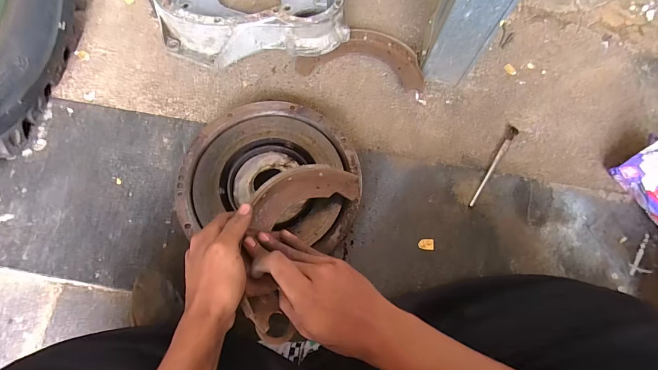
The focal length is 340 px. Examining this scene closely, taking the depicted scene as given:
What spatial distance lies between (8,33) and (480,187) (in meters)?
0.761

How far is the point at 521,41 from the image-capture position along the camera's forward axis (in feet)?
2.130

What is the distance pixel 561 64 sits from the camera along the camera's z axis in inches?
25.04

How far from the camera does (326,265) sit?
1.098ft

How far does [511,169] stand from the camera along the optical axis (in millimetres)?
579

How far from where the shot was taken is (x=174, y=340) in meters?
0.299

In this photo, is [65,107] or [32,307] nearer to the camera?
[32,307]

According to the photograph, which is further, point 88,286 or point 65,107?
point 65,107

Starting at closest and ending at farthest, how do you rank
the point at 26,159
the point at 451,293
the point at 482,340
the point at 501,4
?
1. the point at 482,340
2. the point at 451,293
3. the point at 501,4
4. the point at 26,159

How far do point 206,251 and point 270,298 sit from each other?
0.086 meters

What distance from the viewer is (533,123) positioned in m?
0.605

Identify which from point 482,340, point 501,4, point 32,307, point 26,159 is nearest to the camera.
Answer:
point 482,340

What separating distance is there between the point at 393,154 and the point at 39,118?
60.8 cm

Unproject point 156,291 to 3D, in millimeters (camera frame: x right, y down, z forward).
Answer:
(-209, 128, 409)

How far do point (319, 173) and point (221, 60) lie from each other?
284 mm

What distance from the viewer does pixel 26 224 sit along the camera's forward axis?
0.531 metres

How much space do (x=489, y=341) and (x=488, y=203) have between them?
26.8cm

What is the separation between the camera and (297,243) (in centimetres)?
38.3

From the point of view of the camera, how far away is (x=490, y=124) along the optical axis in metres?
0.599

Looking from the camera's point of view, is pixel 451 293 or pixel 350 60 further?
pixel 350 60

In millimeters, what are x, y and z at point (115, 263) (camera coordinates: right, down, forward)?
(-326, 120, 515)

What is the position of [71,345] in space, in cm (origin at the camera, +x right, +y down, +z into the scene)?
(-26.0, 16.3, 34.2)

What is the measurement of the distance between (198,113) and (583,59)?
0.726 m
